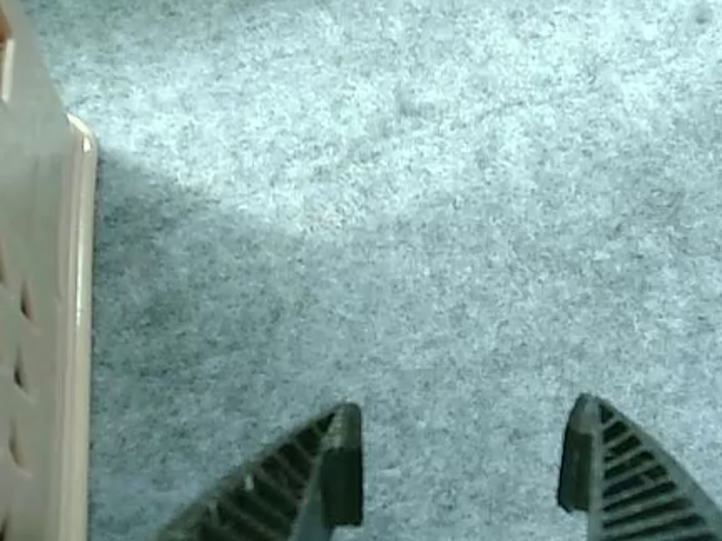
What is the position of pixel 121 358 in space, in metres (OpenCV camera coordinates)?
(-0.058, 0.021, 0.189)

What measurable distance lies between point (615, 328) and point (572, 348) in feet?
0.046

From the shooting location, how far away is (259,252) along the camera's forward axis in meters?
0.203

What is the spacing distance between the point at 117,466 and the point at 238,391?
0.101ft

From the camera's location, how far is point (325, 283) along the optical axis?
0.200 metres

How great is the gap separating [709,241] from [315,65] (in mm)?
129

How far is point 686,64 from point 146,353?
0.618 ft

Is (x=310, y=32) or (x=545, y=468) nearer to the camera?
(x=545, y=468)

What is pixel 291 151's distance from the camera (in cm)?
21.9

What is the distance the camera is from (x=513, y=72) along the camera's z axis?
0.772ft

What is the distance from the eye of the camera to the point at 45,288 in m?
0.183

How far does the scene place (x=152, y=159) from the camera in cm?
21.6

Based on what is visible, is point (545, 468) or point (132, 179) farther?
point (132, 179)

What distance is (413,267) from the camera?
0.664ft

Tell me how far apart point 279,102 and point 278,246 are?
4.9 cm

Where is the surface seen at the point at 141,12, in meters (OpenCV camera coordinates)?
(-0.068, -0.080, 0.242)

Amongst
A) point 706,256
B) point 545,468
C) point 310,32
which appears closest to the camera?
point 545,468

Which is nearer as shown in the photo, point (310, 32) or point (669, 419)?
point (669, 419)

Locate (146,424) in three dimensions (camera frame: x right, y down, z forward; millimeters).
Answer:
(-50, 36, 182)

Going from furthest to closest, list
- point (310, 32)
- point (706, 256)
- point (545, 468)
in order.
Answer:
point (310, 32) → point (706, 256) → point (545, 468)

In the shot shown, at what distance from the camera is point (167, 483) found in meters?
0.176

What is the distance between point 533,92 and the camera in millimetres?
232

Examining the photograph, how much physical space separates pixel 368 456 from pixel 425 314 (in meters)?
0.040
